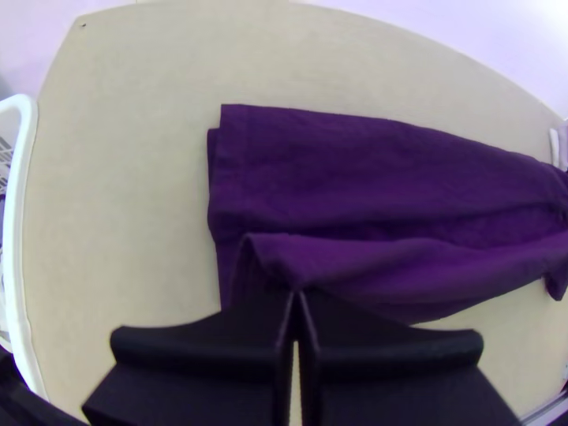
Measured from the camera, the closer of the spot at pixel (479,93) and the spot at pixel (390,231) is the spot at pixel (390,231).
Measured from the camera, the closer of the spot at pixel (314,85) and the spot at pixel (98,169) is the spot at pixel (98,169).
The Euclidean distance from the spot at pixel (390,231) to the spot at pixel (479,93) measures 32 centimeters.
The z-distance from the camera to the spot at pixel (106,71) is 20 centimeters.
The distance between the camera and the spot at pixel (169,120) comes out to 21 centimeters.
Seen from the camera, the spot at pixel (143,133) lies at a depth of 20 centimeters.
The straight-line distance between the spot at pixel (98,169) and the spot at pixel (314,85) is 21 centimeters.
